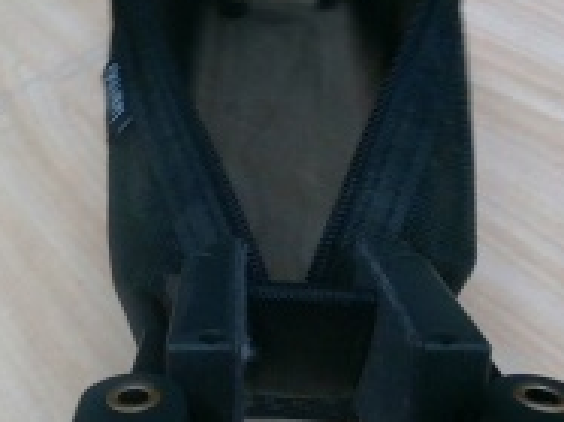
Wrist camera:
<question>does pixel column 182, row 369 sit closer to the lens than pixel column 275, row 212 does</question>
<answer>yes</answer>
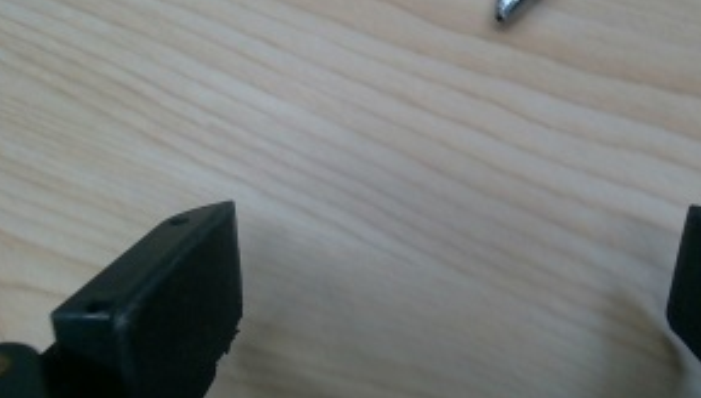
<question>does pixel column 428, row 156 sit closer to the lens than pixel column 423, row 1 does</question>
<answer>yes</answer>
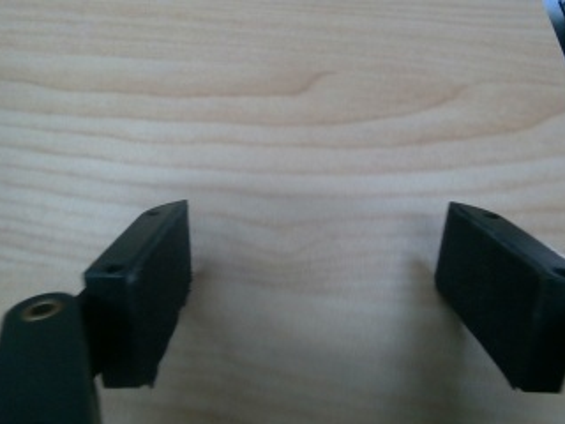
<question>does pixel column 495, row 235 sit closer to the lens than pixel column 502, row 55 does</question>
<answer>yes</answer>
